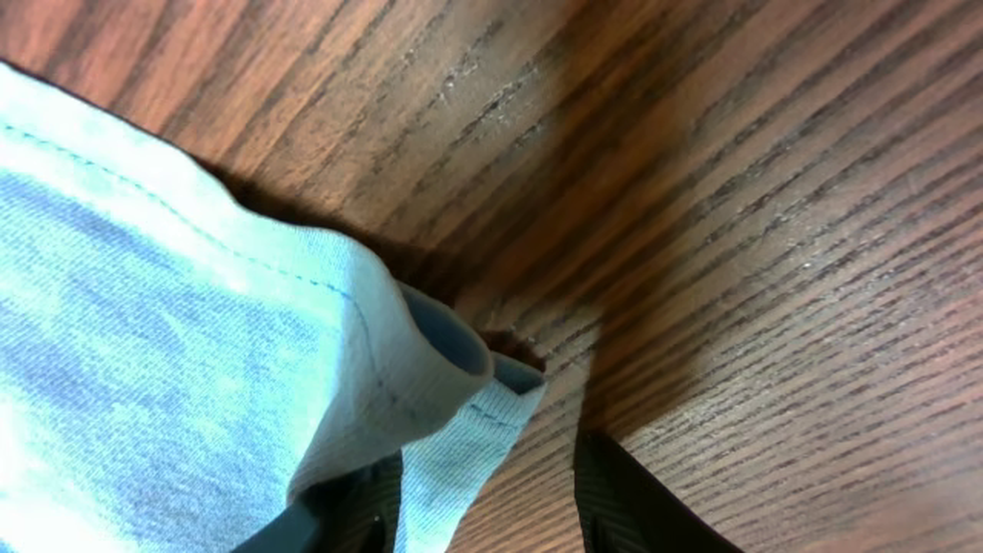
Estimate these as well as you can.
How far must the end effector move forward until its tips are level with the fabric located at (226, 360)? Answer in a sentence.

Along where the gripper points, the separation between its tips and the fabric located at (226, 360) is 0.6 cm.

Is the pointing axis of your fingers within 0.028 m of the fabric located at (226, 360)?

No

